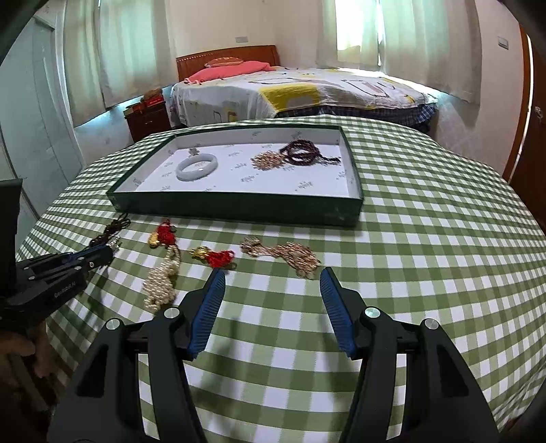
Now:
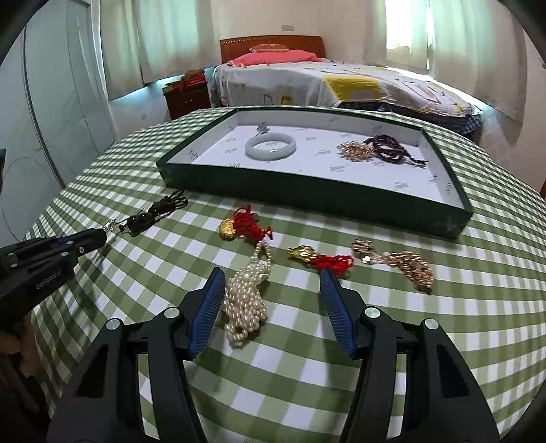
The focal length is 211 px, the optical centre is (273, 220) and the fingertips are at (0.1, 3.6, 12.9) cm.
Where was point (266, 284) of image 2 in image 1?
[175, 277]
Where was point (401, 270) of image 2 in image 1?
[284, 260]
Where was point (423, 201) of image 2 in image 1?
[311, 198]
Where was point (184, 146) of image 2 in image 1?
[129, 175]
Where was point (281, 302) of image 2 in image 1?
[183, 289]
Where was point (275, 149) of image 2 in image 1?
[199, 169]
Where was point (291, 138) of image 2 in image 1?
[214, 157]
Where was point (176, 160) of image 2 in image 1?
[122, 188]
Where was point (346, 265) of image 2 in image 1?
[228, 258]
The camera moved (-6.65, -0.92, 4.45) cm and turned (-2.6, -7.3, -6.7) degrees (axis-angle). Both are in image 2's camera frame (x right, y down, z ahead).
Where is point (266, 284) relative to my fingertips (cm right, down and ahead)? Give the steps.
Same point in image 1: (175, 277)
Lens distortion: too large to triangulate
Depth by eye ≈ 13.8 cm
Right of the camera ≈ -0.5 cm
Down from the camera ≈ 4.4 cm
Offset = (right, down, depth) - fingertips = (-0.5, 4.4, 13.8) - (0.1, 3.6, 12.9) = (-0.6, 0.8, 0.9) cm
Between the fingers? maybe
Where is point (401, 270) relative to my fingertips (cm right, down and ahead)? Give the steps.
Same point in image 1: (284, 260)
Lens distortion: too large to triangulate
Depth by eye ≈ 13.3 cm
Right of the camera ≈ 9.6 cm
Down from the camera ≈ 3.8 cm
Offset = (right, down, depth) - fingertips = (9.6, 3.8, 13.3) - (0.1, 3.6, 12.9) = (9.5, 0.2, 0.4) cm
Between the fingers? no
